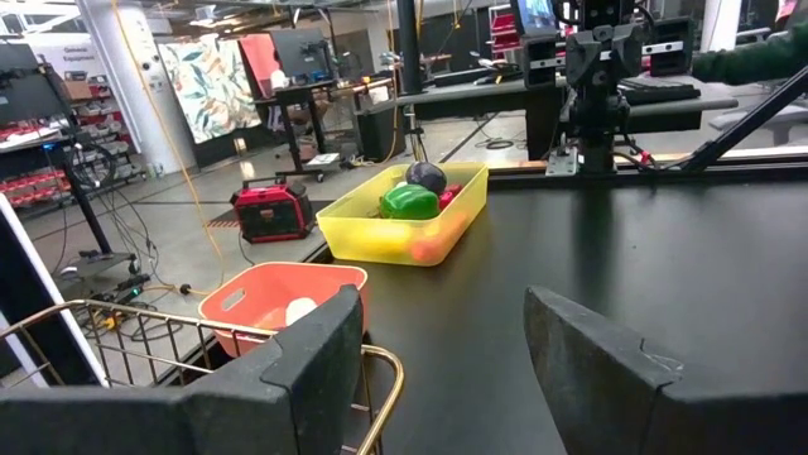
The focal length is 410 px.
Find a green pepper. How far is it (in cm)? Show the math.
Pixel: (408, 201)
Endpoints: (381, 202), (437, 202)
Apparent span = 437 − 381 = 56 px
Actual span ≈ 7.9 cm
Depth = focal length × actual span / apparent span = 410 × 7.9 / 56 = 57.8 cm
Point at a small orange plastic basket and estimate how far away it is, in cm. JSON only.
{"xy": [248, 303], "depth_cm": 44.3}
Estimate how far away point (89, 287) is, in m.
2.735
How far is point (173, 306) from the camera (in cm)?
234.9
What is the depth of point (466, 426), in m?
0.294
